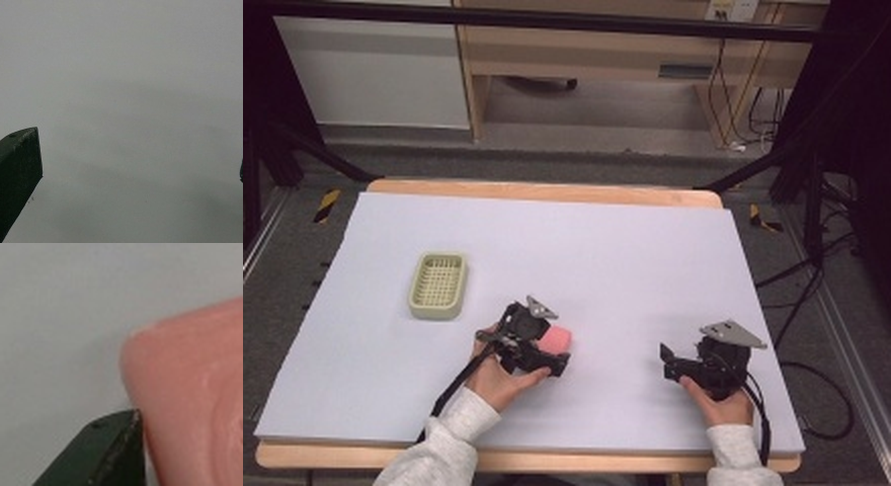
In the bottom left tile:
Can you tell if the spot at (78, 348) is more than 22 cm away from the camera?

No

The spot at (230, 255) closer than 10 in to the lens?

Yes

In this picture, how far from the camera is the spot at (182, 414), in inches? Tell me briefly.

The spot at (182, 414) appears at a camera distance of 3.9 in.

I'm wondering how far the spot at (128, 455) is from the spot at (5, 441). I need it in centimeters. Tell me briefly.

Taking depth into account, the spot at (5, 441) and the spot at (128, 455) are 5.1 cm apart.

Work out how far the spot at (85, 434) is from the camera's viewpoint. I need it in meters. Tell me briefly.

From where the picture was taken, the spot at (85, 434) is about 0.088 m away.

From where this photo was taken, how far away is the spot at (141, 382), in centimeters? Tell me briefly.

The camera sees the spot at (141, 382) at a depth of 10.5 cm.

